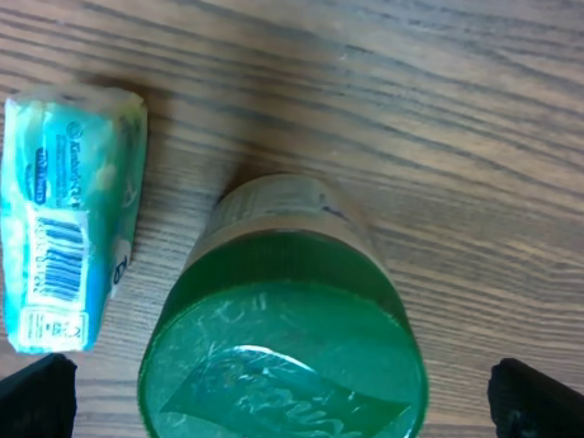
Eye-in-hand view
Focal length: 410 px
Q1. In the wrist camera image, does the small teal packet near 61,254 need to be moved right or left to be at the green lid near 278,368?
A1. Right

Q2. Does moving the gripper forward 5 cm result in the fingertips passing the small teal packet near 61,254? Reply YES or NO.
A2. YES

Q3. Image-space vertical direction needed to move the green lid near 278,368 onto the small teal packet near 61,254: up or down?
A3. Up

